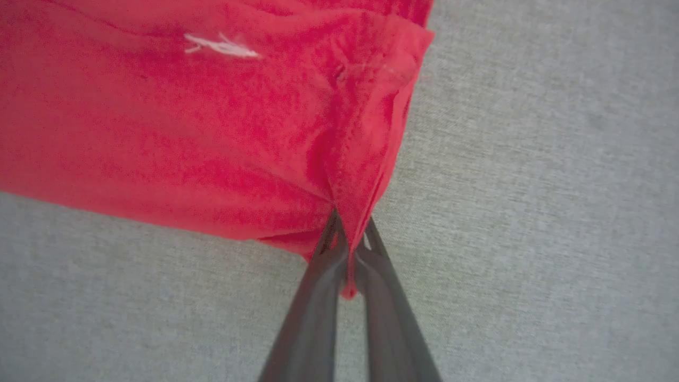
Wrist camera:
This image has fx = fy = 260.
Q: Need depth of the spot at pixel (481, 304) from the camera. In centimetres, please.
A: 12.0 centimetres
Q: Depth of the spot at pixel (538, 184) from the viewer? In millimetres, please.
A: 114 millimetres
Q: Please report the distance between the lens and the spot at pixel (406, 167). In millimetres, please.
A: 110 millimetres
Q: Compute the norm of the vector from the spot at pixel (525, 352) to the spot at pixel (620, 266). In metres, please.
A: 0.063 metres
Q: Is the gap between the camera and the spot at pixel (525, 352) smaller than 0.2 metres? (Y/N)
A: Y
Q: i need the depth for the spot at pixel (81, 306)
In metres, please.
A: 0.116 metres
